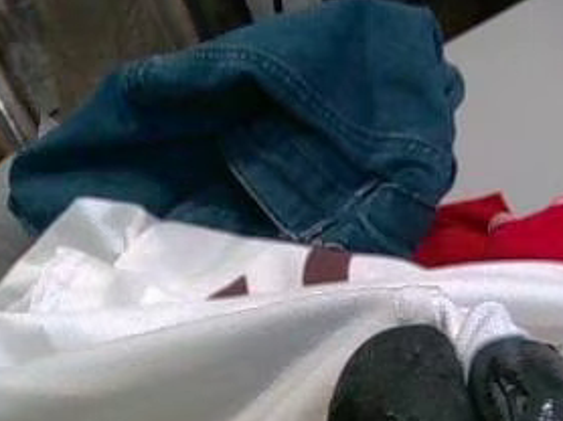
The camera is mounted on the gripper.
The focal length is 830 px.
I'd like to know which is nearer the camera: the surface at <177, 282> or the surface at <205, 108>. Answer in JSON. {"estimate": "surface at <177, 282>"}
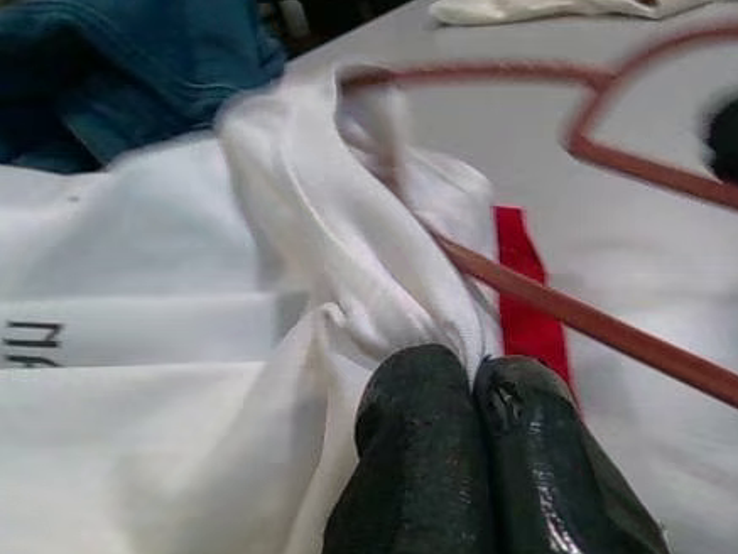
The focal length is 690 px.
I'd like to know which is nearer the camera: the white cloth at <119, 429> or the surface at <416, 233>. Answer in JSON. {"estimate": "surface at <416, 233>"}
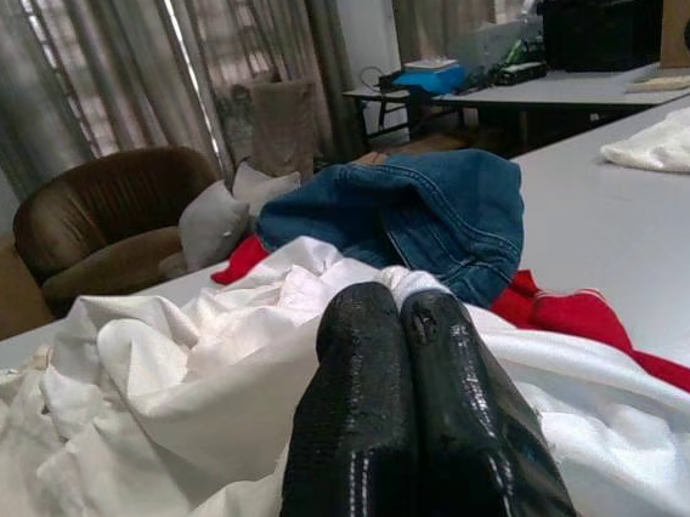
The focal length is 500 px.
I'd like to know which is nearer the camera: the surface at <667, 379> or the surface at <686, 405>. Answer in JSON. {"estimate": "surface at <686, 405>"}
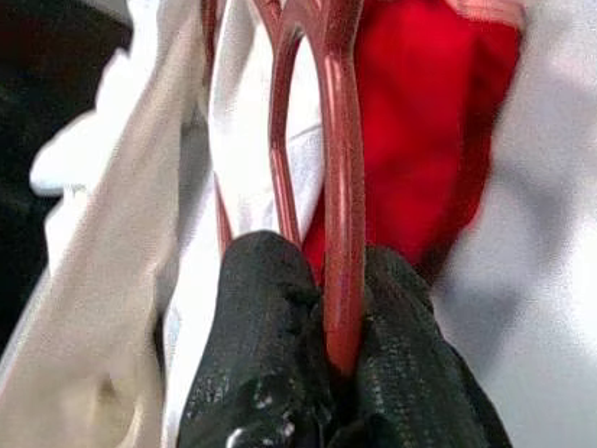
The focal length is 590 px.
I'd like to know which is nearer the camera: the surface at <495, 83> or the surface at <596, 412>. Answer in JSON. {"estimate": "surface at <596, 412>"}
